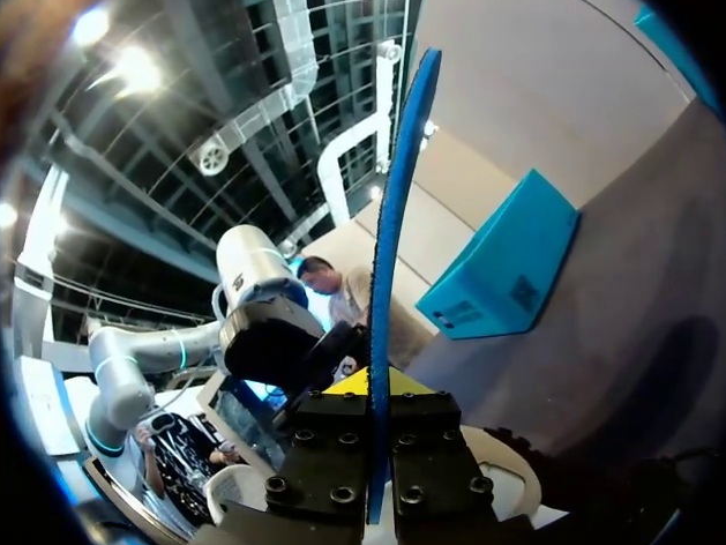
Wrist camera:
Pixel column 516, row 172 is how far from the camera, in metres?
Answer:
1.311 metres
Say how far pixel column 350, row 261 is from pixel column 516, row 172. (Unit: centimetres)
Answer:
151.7 centimetres
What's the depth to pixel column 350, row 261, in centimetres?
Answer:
212.0 centimetres
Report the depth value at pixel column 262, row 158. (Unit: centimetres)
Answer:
402.2 centimetres
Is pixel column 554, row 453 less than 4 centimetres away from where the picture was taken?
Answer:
no
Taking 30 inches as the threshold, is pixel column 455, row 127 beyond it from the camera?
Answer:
yes
